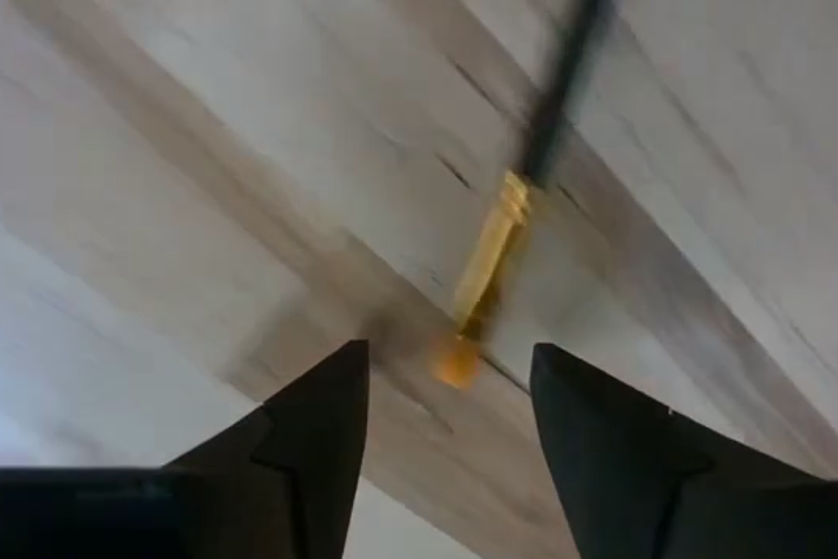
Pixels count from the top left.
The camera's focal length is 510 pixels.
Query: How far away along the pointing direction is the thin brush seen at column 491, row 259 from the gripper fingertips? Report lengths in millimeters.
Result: About 9 millimeters
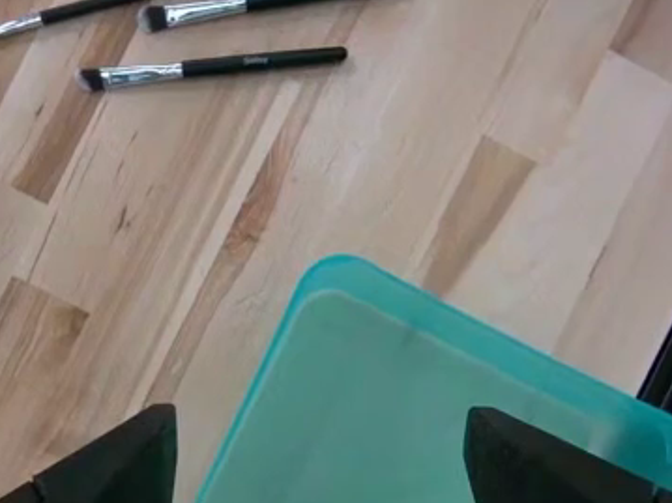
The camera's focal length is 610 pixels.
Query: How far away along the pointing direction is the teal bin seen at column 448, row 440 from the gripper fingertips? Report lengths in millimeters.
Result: About 179 millimeters
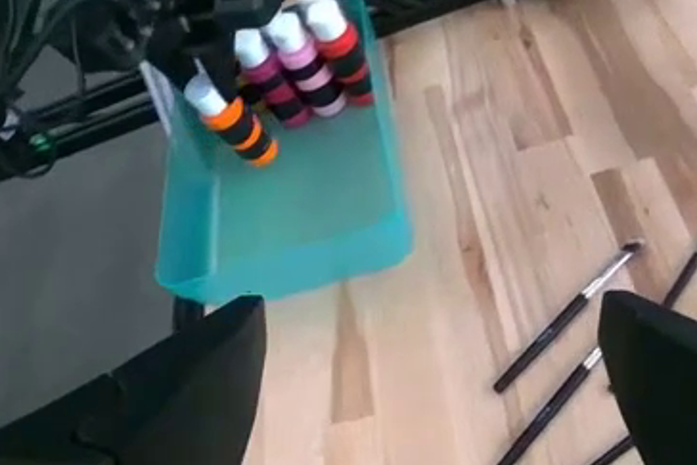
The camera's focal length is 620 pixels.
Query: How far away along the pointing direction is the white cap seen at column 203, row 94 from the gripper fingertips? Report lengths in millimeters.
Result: About 366 millimeters
